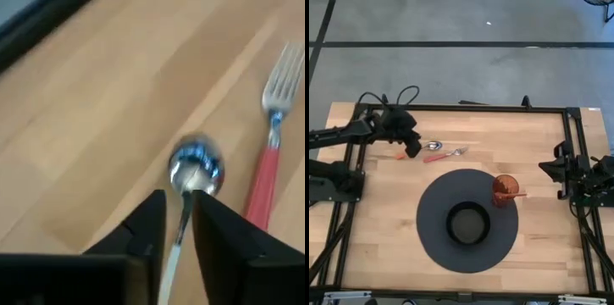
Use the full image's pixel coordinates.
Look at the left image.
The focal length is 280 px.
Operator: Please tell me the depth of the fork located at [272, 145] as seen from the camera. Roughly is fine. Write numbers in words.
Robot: twenty-three centimetres
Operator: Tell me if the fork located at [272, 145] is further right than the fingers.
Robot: yes
